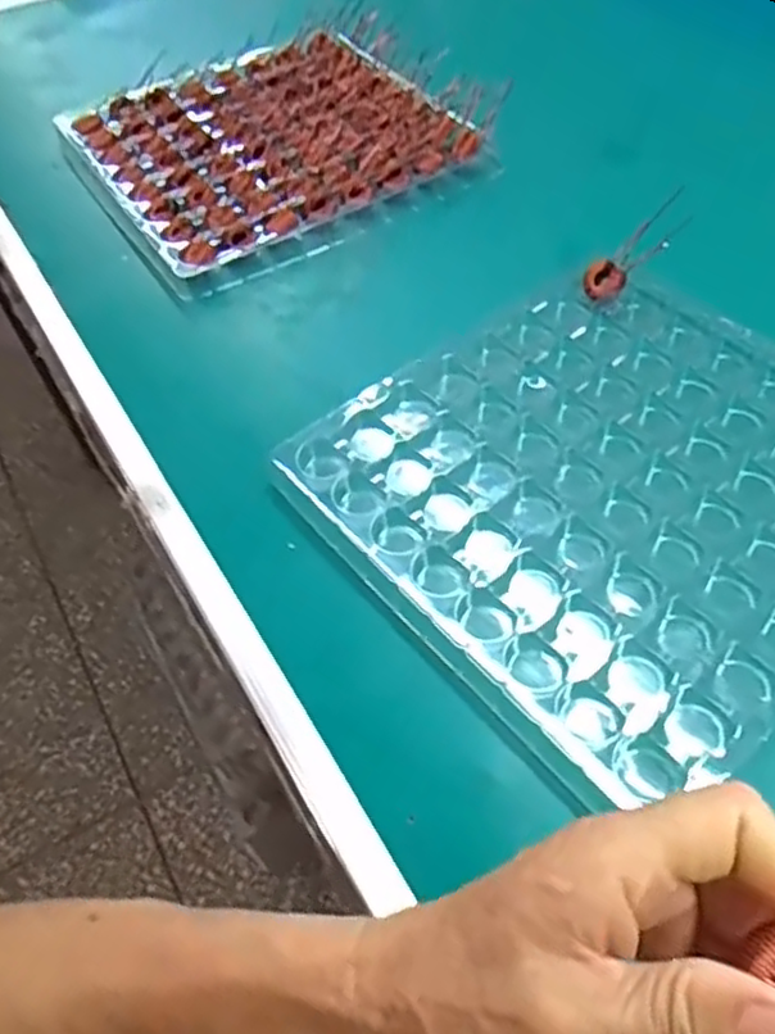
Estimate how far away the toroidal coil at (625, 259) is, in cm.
55.3
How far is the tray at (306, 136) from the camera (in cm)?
69.8
